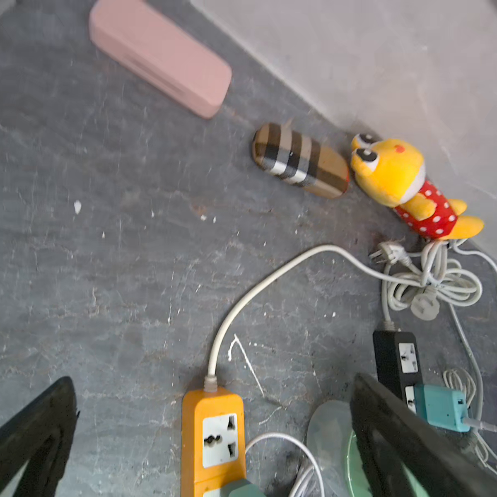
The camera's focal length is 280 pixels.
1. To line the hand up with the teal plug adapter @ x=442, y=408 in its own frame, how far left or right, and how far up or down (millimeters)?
right 272 mm, down 230 mm
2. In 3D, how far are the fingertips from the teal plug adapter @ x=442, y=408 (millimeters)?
385 mm
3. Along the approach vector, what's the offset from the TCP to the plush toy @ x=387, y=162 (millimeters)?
338 mm
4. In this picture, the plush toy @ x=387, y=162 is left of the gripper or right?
right
